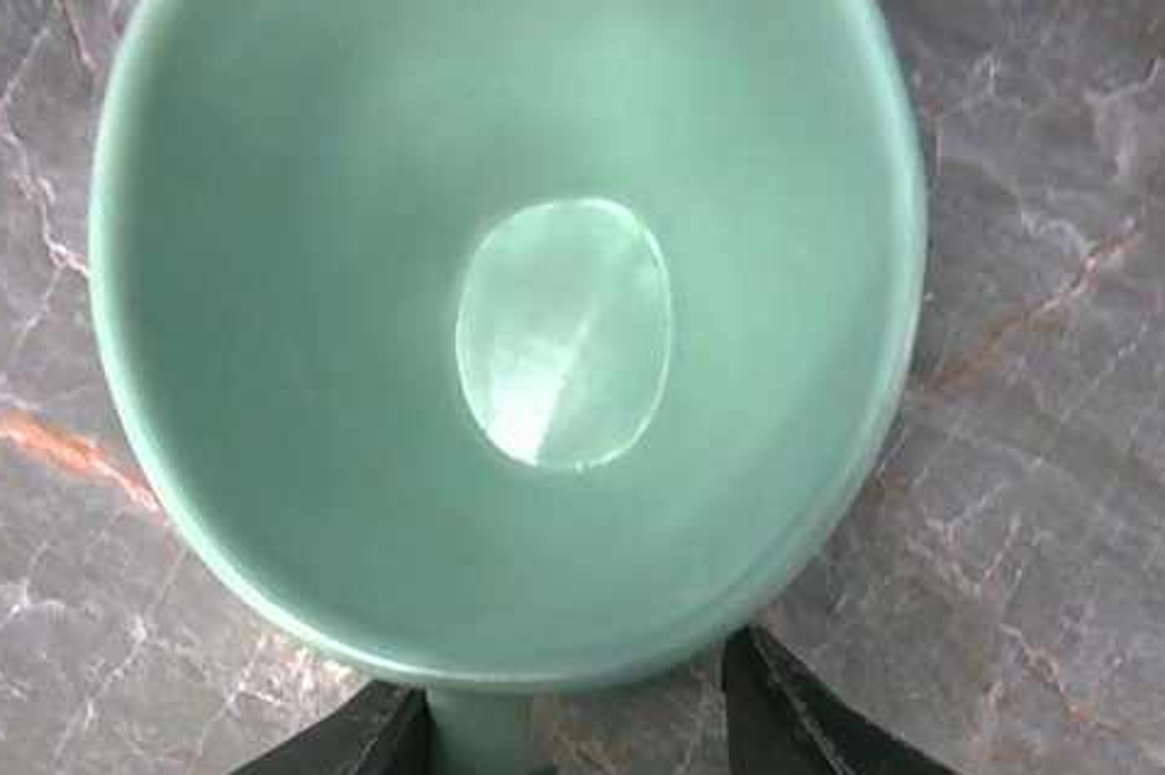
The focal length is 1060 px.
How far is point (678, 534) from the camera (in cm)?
11.9
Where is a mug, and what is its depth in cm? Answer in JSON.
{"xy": [508, 215], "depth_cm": 15.5}
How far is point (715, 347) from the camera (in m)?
0.14
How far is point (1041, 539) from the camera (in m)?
0.16
